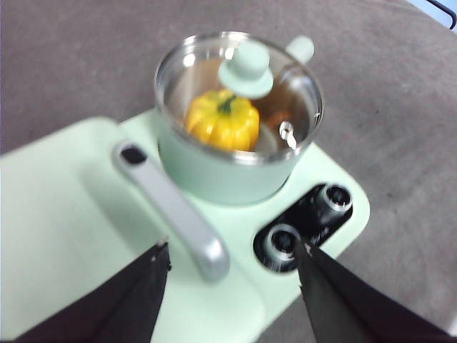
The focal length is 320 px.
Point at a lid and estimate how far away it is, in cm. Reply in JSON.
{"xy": [224, 64], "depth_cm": 29.8}
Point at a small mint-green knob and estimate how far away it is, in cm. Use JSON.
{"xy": [245, 74], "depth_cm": 28.2}
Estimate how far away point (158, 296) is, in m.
0.11
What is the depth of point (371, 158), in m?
0.48
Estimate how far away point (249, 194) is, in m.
0.31
